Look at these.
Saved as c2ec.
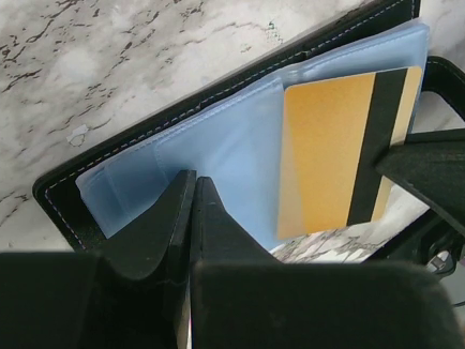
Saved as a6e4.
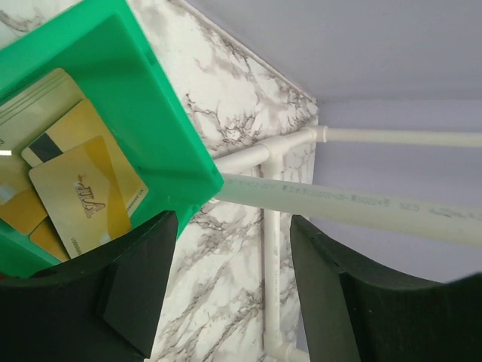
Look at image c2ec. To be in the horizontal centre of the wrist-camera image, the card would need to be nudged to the left.
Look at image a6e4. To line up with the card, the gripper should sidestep left.
